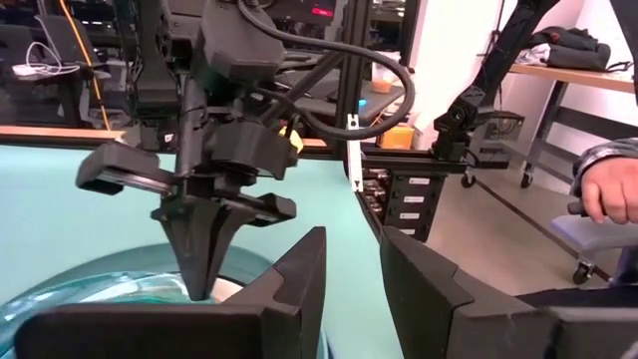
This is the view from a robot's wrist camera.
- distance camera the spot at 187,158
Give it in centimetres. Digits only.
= 25
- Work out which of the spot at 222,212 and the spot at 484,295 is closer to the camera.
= spot at 484,295
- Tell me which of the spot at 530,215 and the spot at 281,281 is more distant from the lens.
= spot at 530,215
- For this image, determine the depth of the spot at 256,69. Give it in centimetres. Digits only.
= 24
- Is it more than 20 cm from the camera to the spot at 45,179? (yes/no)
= yes
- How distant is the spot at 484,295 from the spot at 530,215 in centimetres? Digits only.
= 266
